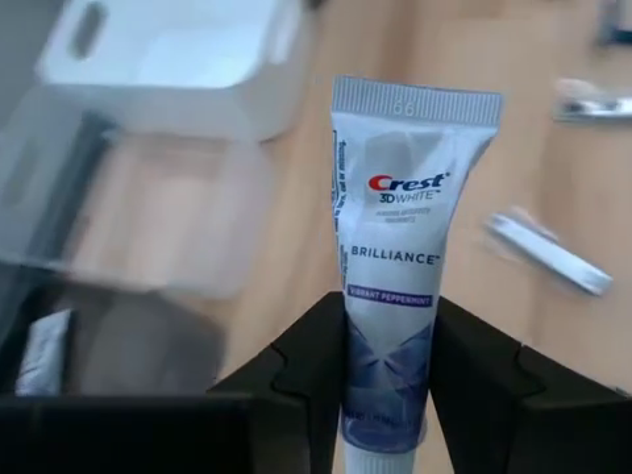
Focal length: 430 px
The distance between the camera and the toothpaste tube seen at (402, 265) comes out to 88 mm.
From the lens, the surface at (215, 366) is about 315 mm away.
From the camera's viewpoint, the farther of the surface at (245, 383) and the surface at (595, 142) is the surface at (595, 142).
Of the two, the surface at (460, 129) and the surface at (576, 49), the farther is the surface at (576, 49).
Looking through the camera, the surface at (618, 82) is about 295 mm away.
